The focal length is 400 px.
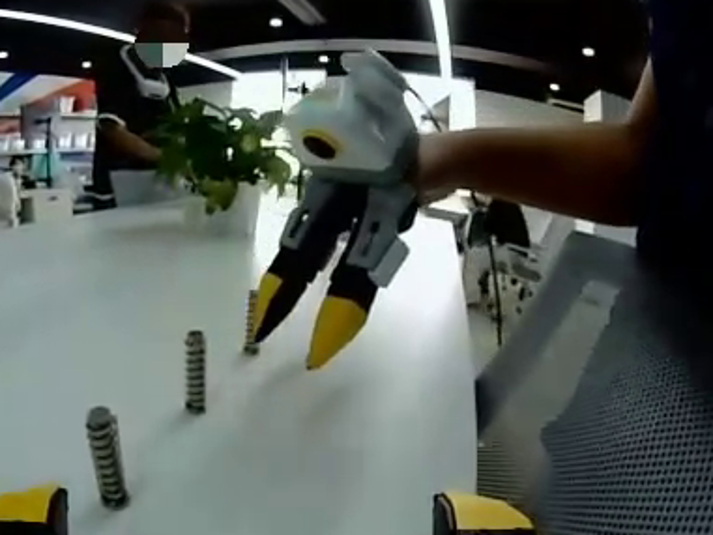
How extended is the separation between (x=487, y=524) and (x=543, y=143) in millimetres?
295

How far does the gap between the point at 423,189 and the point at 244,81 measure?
5901mm

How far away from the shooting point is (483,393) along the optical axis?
0.341m

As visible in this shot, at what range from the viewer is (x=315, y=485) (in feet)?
0.650

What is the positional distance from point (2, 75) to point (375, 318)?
539.5 centimetres

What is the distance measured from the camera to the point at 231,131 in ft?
2.565

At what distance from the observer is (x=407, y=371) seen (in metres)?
0.357

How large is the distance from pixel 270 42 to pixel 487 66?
9.442ft

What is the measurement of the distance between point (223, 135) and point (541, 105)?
5.113 meters

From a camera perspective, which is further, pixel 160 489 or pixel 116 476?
pixel 160 489

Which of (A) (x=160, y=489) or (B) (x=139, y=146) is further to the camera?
(B) (x=139, y=146)

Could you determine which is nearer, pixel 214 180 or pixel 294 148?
pixel 294 148

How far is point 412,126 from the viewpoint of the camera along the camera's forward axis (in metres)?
0.249

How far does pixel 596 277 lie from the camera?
0.273 metres

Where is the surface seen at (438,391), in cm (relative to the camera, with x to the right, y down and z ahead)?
(7.5, 10.5, 33.0)

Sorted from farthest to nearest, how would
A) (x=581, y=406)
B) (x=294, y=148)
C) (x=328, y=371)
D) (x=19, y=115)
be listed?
(x=19, y=115) → (x=328, y=371) → (x=294, y=148) → (x=581, y=406)

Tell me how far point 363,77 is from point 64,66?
5.432 meters

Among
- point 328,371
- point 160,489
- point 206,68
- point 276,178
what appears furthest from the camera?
point 206,68

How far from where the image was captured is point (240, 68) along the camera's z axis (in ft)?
17.107

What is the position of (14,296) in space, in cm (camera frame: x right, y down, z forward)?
(-44.1, 2.6, 37.2)

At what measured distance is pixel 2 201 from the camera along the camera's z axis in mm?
1905

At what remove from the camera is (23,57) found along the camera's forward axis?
302.4cm

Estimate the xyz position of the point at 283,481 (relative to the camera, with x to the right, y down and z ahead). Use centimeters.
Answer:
(-3.7, 12.1, 19.7)
